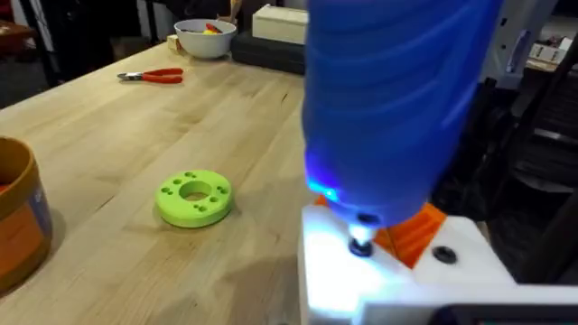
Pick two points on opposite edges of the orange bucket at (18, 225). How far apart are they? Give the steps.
Actual size ≈ 12.5 cm
Edges: (26, 144), (26, 279)
Apparent size = 279 − 144 = 135 px
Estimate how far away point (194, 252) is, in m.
0.345
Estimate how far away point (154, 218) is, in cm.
38.1
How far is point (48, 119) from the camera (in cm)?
54.2
